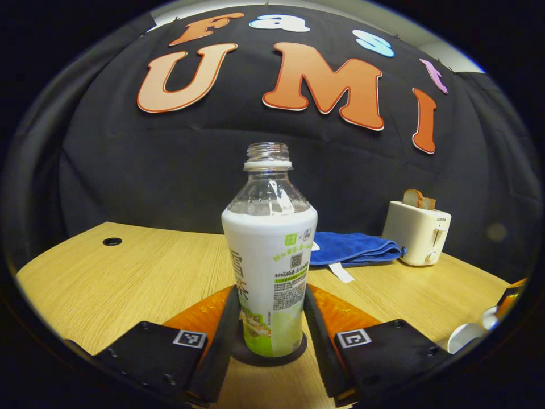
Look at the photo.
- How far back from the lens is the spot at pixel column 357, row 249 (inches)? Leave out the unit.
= 15.1
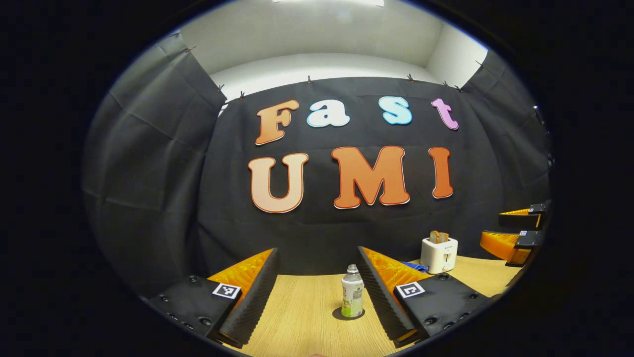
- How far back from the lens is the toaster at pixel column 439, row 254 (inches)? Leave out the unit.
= 17.4
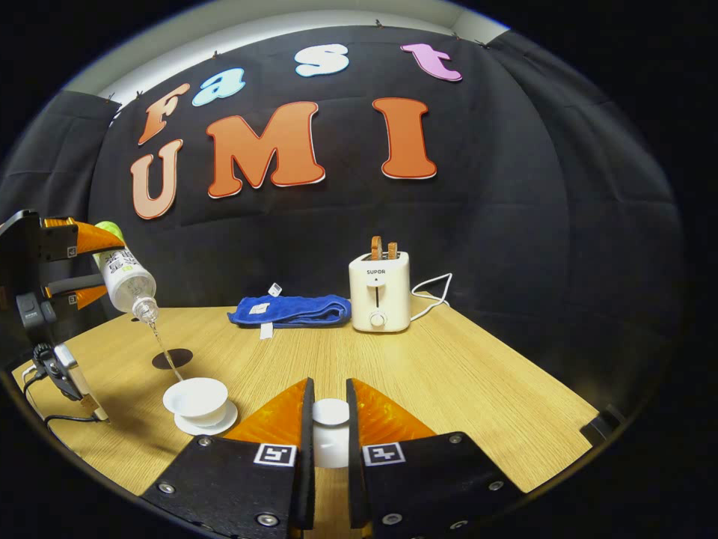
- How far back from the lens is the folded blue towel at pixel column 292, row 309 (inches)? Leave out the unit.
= 22.7
